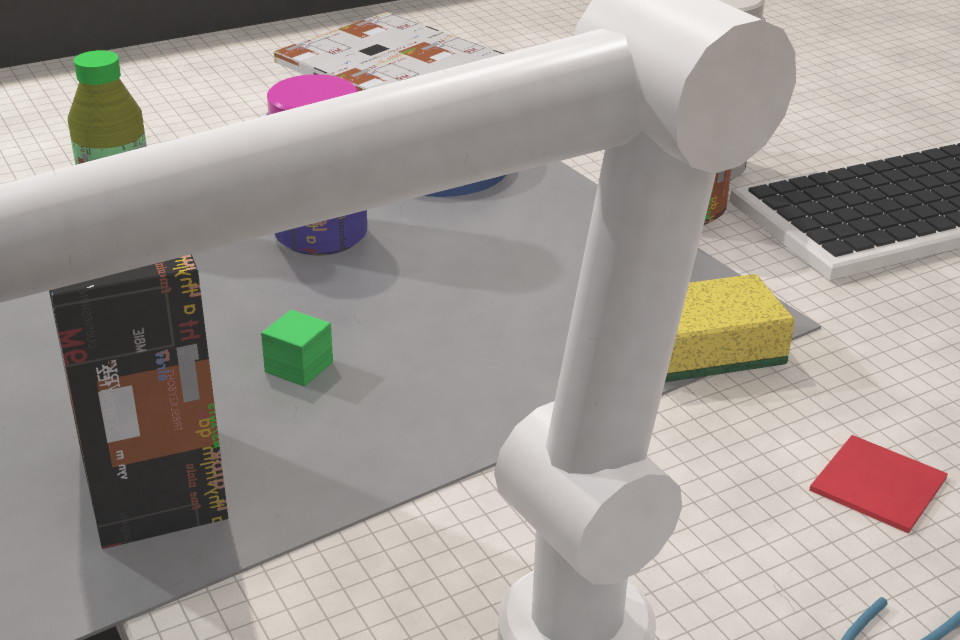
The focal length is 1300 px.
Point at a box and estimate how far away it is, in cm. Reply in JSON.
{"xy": [143, 399], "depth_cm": 65.4}
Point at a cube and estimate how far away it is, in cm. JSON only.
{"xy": [297, 347], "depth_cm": 80.3}
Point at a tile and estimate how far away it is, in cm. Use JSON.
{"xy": [879, 483], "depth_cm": 74.6}
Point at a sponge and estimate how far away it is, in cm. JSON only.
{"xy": [730, 329], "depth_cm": 81.8}
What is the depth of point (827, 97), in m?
1.21
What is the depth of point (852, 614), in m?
0.67
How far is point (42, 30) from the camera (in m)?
1.25
